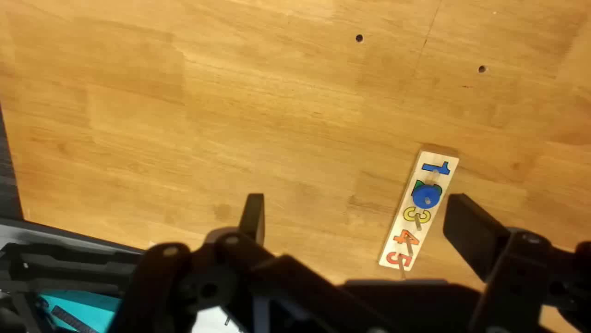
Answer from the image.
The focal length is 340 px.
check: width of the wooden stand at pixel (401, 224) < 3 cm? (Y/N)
N
